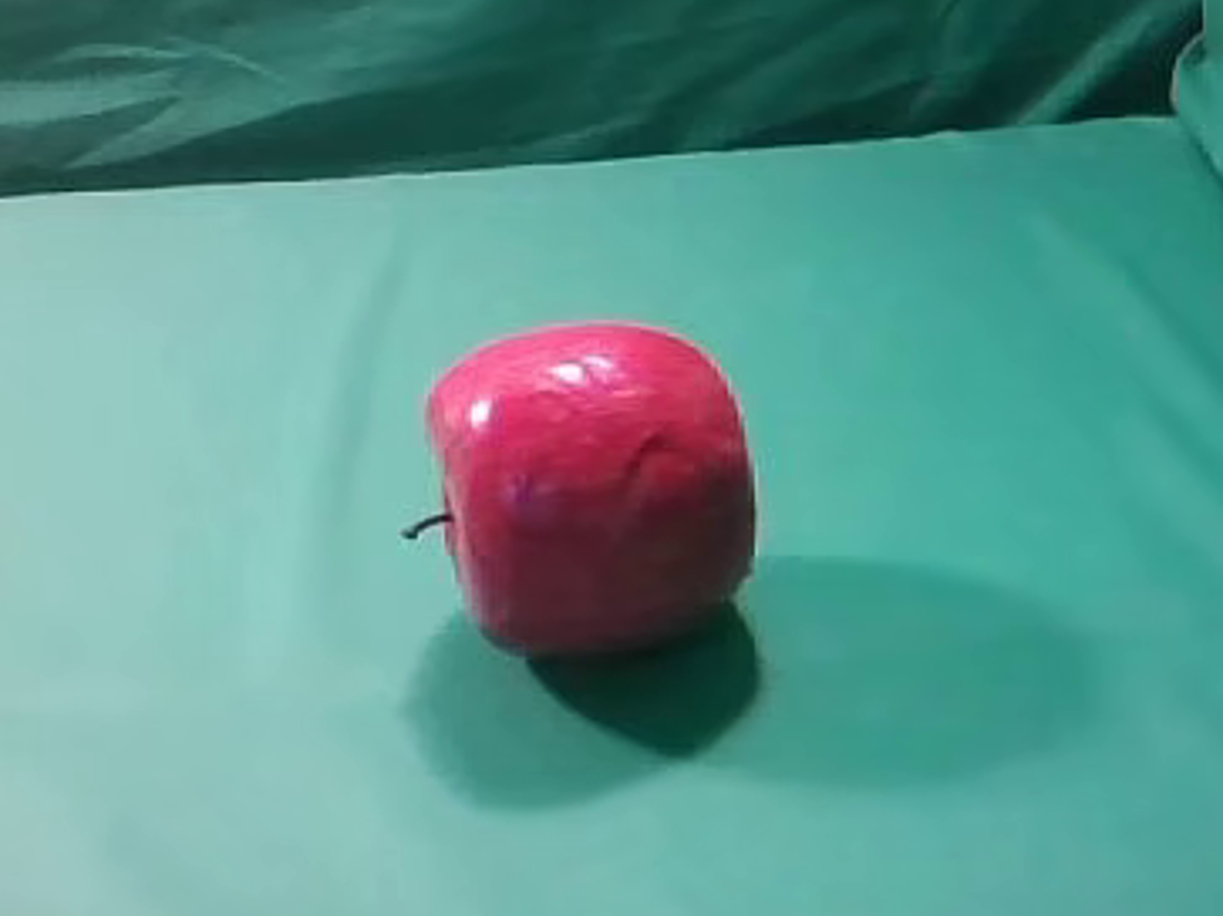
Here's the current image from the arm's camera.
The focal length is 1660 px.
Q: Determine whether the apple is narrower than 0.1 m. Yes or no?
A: Yes.
